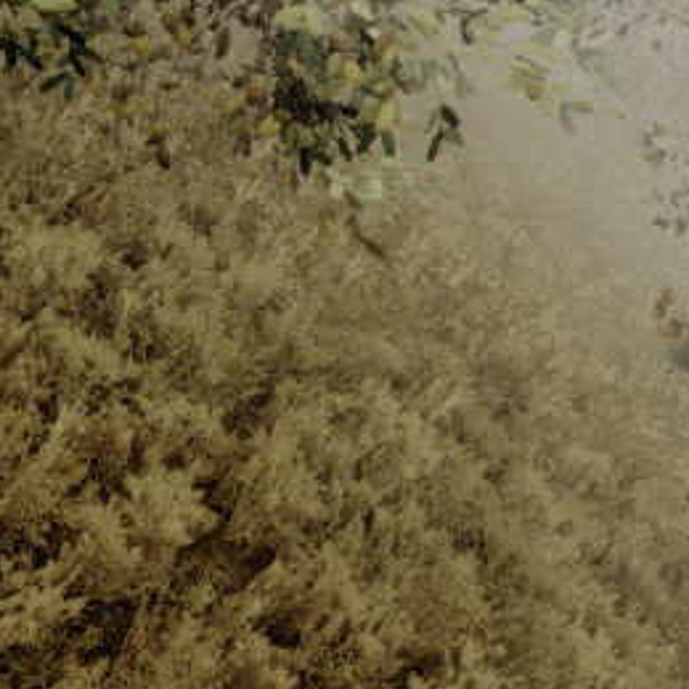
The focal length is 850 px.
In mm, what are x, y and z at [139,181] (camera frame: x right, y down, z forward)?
(-1540, -1268, 6420)

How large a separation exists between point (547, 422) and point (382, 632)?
3.20 metres

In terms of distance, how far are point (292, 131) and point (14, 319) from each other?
180cm

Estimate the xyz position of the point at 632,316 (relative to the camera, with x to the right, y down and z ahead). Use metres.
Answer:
(3.98, -0.44, 11.60)

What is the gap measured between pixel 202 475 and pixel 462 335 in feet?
11.7

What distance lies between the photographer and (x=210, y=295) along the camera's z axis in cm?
622

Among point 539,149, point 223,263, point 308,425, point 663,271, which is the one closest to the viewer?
point 308,425

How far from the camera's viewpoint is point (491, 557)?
5.84 meters

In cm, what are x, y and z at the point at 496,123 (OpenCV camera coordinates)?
(297, -430, 1573)

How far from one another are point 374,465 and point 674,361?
19.2ft

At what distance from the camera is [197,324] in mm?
5980

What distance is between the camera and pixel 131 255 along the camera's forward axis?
662 cm

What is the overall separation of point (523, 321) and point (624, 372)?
2448 mm

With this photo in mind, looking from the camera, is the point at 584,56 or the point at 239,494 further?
the point at 239,494

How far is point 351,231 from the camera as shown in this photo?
5.26 m

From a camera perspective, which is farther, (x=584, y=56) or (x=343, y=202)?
(x=343, y=202)

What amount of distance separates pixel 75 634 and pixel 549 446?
14.9 ft

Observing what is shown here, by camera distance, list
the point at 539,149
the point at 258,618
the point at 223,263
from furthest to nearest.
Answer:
the point at 539,149 > the point at 223,263 > the point at 258,618

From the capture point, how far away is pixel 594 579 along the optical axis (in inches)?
278

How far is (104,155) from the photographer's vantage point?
6.23 m

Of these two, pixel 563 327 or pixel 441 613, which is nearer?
pixel 441 613

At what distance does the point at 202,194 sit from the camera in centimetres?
735

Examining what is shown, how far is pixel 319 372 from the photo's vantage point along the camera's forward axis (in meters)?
6.36
